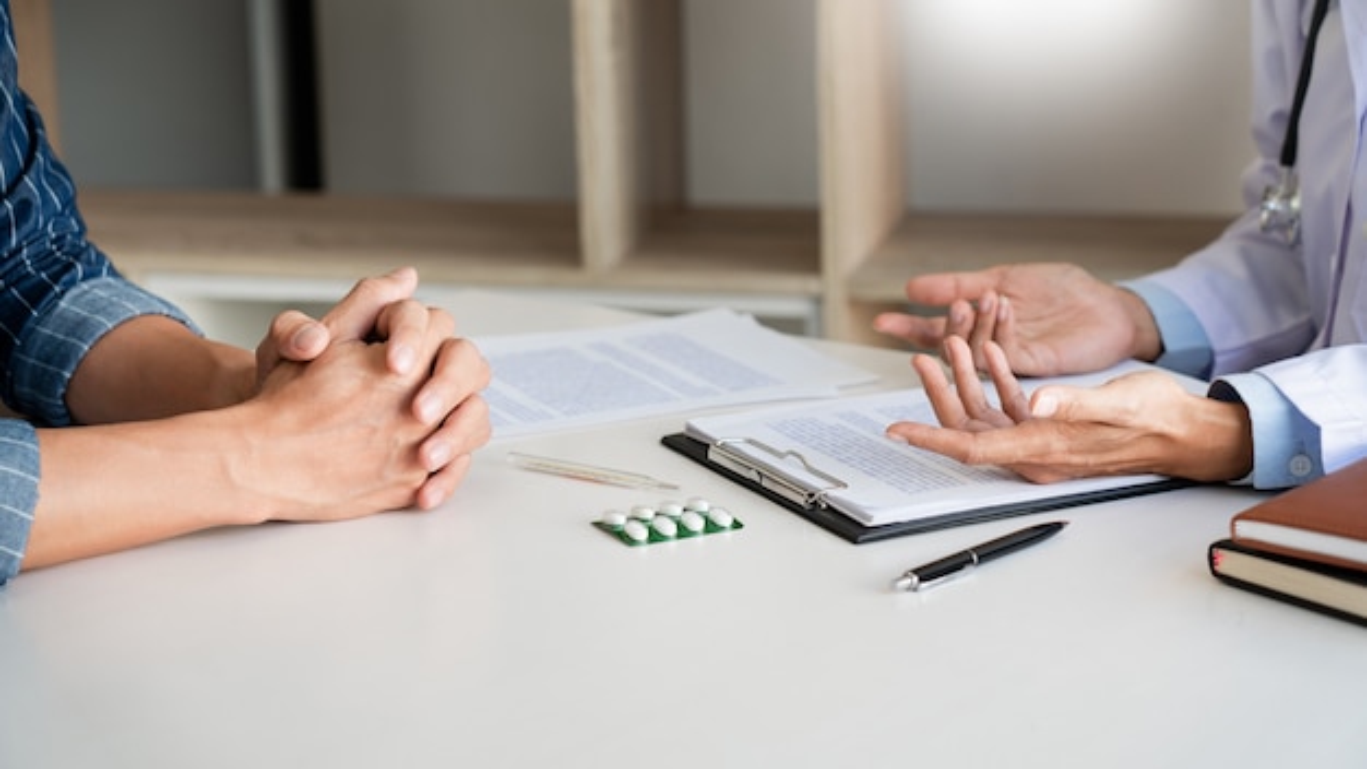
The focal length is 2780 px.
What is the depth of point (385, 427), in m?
1.801
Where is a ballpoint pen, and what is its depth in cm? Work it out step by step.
Location: (975, 555)
Edge pixels: (894, 588), (1066, 523)
Span in pixels = sqrt((1066 - 894)**2 + (588 - 523)**2) = 184 px
True span ~ 10.9 cm
Distance = focal length * true span / span in pixels = 2780 * 10.9 / 184 = 164.7 cm
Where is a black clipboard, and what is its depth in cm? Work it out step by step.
Location: (896, 529)
Edge pixels: (660, 442), (1184, 486)
Span in pixels = sqrt((1184 - 660)**2 + (486 - 442)**2) = 526 px
True span ~ 33.0 cm
Distance = focal length * true span / span in pixels = 2780 * 33.0 / 526 = 174.4 cm
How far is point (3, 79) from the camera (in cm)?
215.5
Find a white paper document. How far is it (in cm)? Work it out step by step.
Location: (878, 462)
Edge pixels: (686, 431), (1162, 479)
Span in pixels = sqrt((1162 - 686)**2 + (479 - 431)**2) = 478 px
True span ~ 31.4 cm
Distance = focal length * true span / span in pixels = 2780 * 31.4 / 478 = 182.6 cm
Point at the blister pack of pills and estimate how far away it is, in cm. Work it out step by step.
Location: (667, 521)
Edge pixels: (595, 525), (737, 518)
Span in pixels = sqrt((737 - 595)**2 + (525 - 518)**2) = 142 px
True span ~ 8.9 cm
Distance = focal length * true span / span in pixels = 2780 * 8.9 / 142 = 174.2 cm
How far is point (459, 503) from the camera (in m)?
1.803
